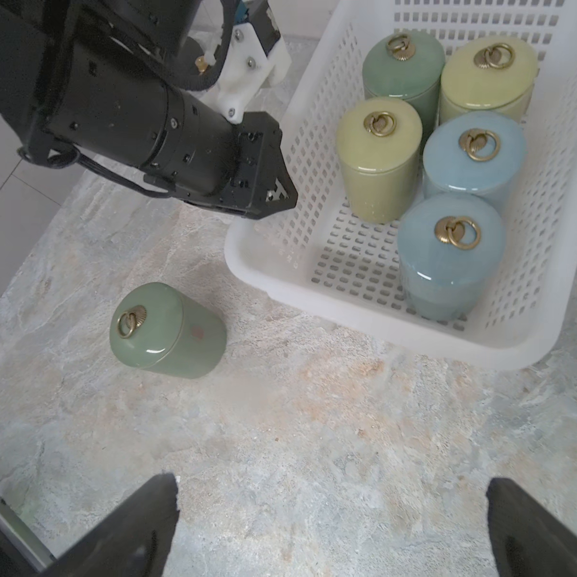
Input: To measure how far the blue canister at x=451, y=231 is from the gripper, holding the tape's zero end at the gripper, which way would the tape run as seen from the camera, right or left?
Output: right
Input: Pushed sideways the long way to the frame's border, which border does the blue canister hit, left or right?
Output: left
